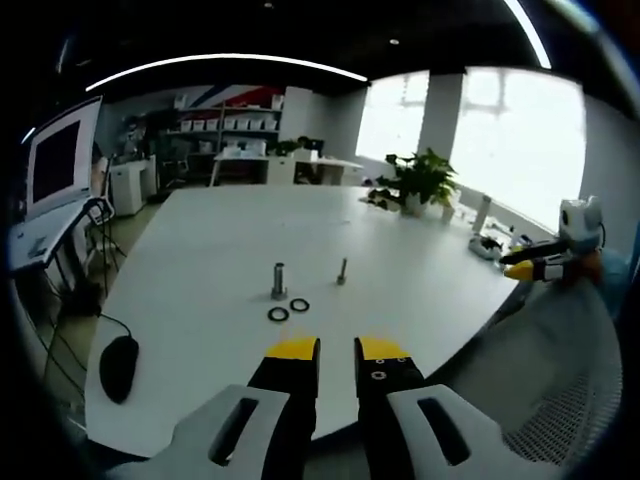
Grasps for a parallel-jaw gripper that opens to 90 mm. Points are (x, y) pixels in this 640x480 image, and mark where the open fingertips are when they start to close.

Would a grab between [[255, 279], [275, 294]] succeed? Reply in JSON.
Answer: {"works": false, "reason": "misses"}

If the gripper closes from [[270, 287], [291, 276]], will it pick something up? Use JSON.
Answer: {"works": true}

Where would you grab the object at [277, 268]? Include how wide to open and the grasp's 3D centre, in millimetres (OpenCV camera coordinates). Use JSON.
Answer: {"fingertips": [[262, 280], [295, 283]], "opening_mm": 57, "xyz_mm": [-95, 64, 354]}

